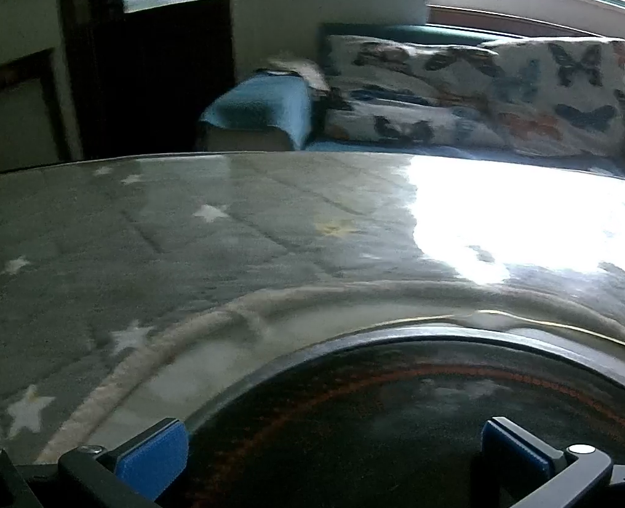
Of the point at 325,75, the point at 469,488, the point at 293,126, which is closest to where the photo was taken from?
the point at 469,488

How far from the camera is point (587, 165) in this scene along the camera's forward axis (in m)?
1.31

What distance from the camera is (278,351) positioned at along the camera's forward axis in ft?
0.64

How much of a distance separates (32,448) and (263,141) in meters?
1.02

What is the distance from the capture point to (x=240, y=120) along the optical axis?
110.0 cm

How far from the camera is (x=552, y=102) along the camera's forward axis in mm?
1415

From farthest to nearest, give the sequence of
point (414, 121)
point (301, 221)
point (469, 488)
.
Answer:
point (414, 121) > point (301, 221) > point (469, 488)

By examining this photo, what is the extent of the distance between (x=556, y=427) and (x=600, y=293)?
100 millimetres

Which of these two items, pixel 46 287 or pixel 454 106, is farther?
pixel 454 106

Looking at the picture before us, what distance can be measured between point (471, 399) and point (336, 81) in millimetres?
1536

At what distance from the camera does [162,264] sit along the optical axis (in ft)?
0.84

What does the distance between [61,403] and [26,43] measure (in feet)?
7.99

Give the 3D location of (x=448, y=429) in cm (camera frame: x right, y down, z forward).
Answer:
(4.9, 6.3, 15.3)

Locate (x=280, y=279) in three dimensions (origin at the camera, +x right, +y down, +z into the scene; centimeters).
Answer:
(-1.6, 1.3, 23.8)

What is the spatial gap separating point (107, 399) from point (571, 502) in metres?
0.17

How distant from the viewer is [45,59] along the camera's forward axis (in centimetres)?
184.9

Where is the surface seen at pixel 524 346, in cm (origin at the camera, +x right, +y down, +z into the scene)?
(9.4, 3.9, 18.6)

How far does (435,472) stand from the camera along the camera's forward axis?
13.9 centimetres

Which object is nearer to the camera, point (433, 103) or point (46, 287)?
point (46, 287)

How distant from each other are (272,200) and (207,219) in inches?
1.88

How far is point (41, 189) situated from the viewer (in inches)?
15.19

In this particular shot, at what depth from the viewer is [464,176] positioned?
347 millimetres

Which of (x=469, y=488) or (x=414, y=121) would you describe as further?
(x=414, y=121)
